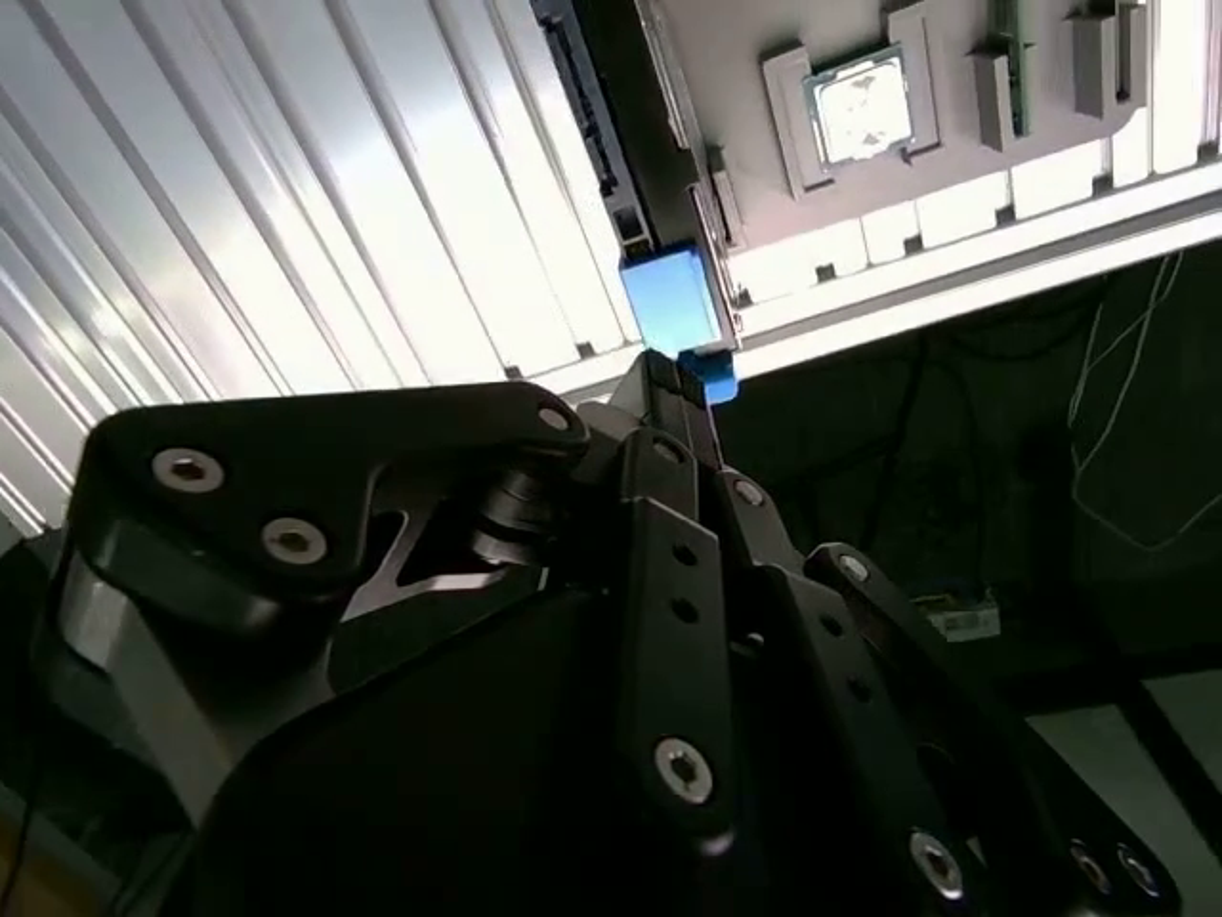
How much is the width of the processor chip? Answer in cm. 3.6
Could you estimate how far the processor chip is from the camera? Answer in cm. 28.9
